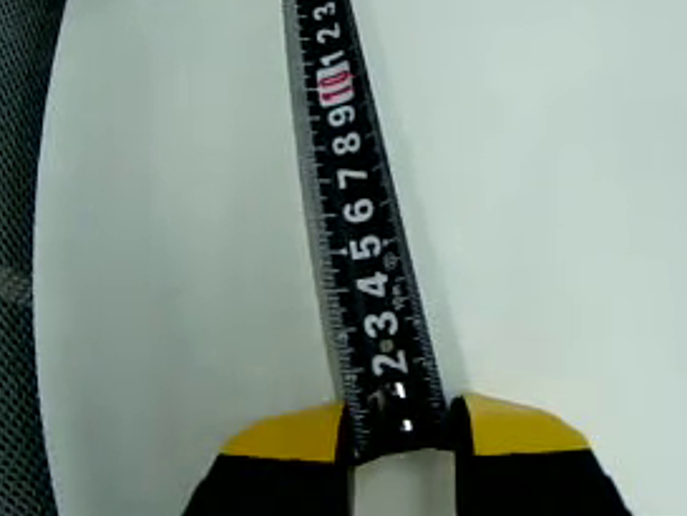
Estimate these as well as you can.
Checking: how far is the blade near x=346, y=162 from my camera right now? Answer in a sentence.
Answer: Seen from the camera, the blade near x=346, y=162 lies at a depth of 147 millimeters.
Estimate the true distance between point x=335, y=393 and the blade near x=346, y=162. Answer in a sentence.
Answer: The segment joining point x=335, y=393 and the blade near x=346, y=162 has a length of 64 millimeters.
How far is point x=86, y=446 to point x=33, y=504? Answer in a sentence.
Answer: The distance separating point x=86, y=446 and point x=33, y=504 is roughly 45 millimeters.
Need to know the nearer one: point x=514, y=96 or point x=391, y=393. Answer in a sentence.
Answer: Of point x=514, y=96 and point x=391, y=393, the shallower in depth is point x=391, y=393.
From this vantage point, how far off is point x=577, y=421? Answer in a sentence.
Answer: Point x=577, y=421 is at a depth of 129 millimeters.
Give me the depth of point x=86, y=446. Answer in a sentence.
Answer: From where the picture was taken, point x=86, y=446 is about 154 millimeters away.
